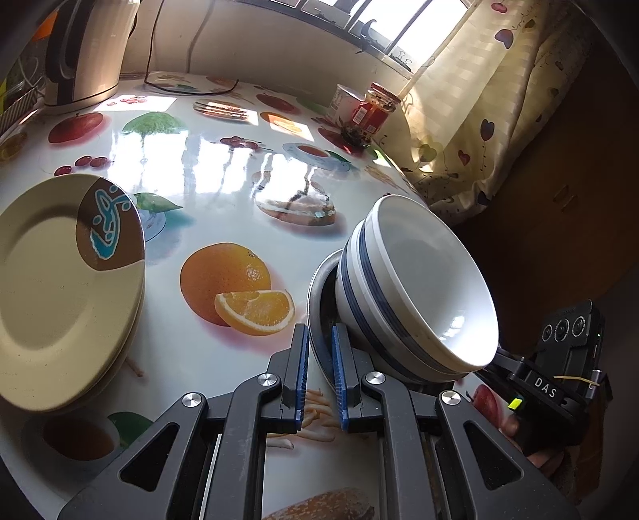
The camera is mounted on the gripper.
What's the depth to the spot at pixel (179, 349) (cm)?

11.8cm.

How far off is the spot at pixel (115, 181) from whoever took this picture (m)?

0.148m.

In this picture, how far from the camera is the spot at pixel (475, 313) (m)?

0.142m.

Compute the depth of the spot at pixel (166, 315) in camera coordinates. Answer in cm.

12.4cm.

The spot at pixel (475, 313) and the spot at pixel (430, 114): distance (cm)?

58.4cm.

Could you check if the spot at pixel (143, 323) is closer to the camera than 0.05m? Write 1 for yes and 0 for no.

0

